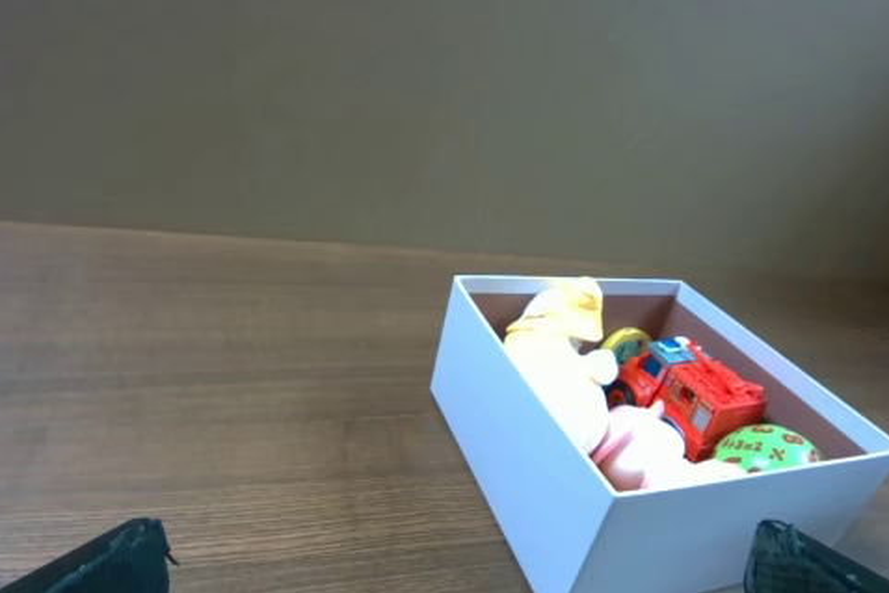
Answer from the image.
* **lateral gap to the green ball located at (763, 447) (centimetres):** 16.8 right
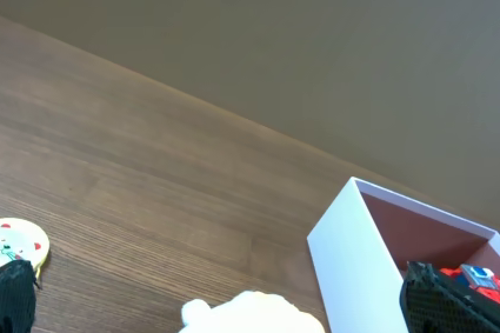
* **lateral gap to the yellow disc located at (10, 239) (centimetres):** 14.7 left
